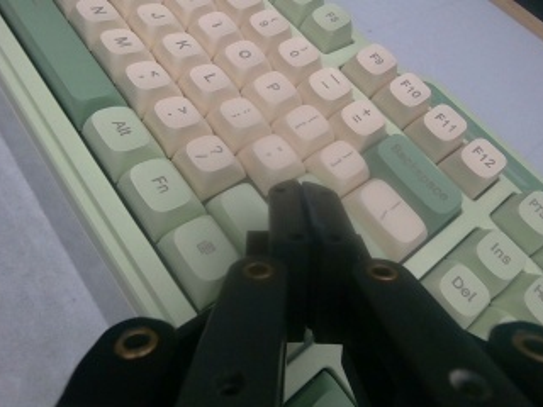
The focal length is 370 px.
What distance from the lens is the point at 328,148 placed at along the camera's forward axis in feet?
0.416

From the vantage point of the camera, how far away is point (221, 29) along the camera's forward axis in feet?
0.476

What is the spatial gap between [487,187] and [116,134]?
133 millimetres

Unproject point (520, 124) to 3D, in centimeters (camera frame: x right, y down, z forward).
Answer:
(15.1, -4.8, 22.3)

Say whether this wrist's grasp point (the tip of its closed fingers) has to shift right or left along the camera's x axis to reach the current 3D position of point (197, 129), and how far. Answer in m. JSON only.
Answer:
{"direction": "left", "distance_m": 0.032}

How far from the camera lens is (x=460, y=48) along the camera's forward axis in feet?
0.827

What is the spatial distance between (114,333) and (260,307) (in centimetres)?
2.4

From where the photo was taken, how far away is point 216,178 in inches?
4.41

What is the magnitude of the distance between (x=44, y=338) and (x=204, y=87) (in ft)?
0.303

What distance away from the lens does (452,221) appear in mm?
129

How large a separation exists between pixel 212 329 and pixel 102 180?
0.073 metres

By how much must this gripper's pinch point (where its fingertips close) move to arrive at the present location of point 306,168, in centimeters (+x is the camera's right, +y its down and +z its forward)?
(0.4, -1.8, 1.3)

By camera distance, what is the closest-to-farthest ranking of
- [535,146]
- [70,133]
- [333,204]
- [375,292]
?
1. [375,292]
2. [333,204]
3. [70,133]
4. [535,146]

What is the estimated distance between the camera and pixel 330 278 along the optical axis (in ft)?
0.244

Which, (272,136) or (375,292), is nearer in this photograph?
(375,292)

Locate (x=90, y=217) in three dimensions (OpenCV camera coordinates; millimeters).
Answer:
(-52, 4, 106)

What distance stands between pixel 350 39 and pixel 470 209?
8.9 cm

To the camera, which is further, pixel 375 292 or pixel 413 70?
pixel 413 70

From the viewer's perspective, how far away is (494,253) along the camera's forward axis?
11.7 centimetres

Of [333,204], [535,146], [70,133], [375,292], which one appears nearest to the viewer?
[375,292]

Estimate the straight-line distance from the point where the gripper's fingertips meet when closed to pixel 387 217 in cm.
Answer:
2.9

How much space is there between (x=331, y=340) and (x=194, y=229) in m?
0.047

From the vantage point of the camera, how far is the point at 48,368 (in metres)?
0.100

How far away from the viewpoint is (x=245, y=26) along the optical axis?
15.0 cm

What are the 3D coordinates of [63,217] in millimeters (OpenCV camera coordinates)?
(-70, 5, 123)

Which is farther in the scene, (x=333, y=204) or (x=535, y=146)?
(x=535, y=146)

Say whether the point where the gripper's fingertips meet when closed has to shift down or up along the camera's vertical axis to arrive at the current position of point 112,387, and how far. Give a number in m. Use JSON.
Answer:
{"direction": "down", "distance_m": 0.019}
